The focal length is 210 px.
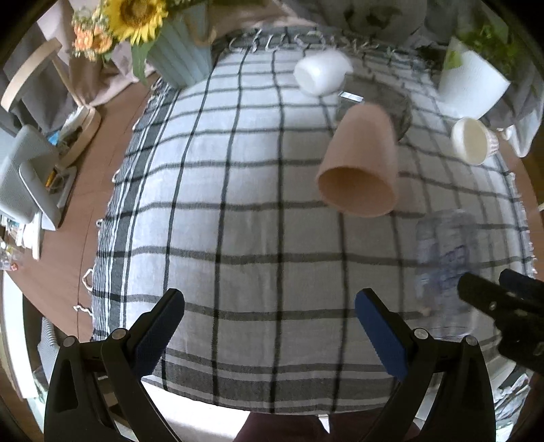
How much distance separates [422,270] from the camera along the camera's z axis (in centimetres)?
17.2

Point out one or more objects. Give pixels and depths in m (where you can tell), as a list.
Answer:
- sunflower vase (180,51)
- grey glass (384,99)
- pink cup (360,163): 0.137 m
- white cup (321,75): 0.212 m

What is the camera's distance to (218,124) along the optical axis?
0.254 m

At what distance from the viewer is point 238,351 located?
0.556 ft

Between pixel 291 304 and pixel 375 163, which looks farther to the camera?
pixel 291 304

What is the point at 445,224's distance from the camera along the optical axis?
0.182m

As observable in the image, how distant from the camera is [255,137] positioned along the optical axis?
23.9 cm

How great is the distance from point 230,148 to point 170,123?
5.22 inches

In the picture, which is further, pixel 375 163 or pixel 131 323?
pixel 131 323

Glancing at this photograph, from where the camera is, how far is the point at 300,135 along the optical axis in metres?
0.234

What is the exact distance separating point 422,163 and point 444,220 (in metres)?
0.081

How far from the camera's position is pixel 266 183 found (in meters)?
0.218

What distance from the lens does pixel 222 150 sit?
238mm

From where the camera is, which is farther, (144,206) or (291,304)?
(144,206)

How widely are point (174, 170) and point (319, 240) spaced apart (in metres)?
0.192

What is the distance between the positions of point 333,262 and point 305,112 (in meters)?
0.200

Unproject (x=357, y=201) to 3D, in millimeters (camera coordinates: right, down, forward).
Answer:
(86, -28, 189)

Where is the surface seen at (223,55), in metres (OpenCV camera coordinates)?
(-0.099, -0.380, 0.326)
